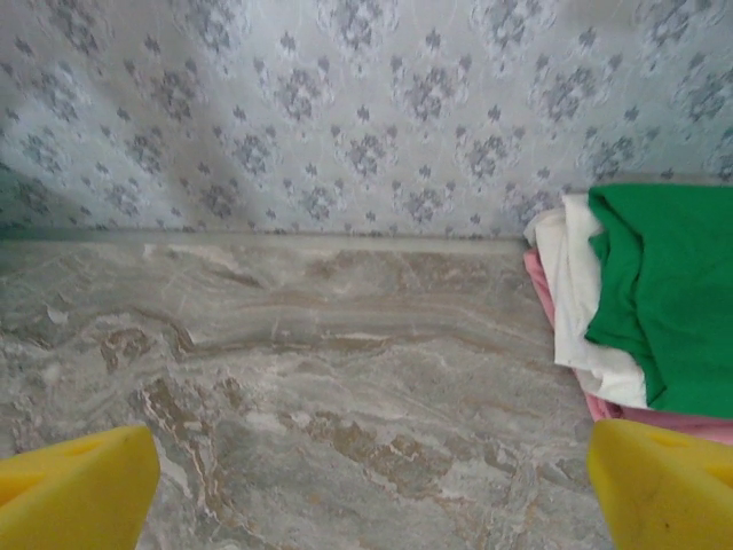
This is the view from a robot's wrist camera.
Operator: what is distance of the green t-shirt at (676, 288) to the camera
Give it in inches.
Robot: 13.3
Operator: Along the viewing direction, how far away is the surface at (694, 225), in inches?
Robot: 14.5
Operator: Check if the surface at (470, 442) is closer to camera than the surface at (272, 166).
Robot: yes
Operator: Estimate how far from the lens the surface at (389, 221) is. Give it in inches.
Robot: 20.0
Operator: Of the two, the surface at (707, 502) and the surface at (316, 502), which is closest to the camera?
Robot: surface at (707, 502)
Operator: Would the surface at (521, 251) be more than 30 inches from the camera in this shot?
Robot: no
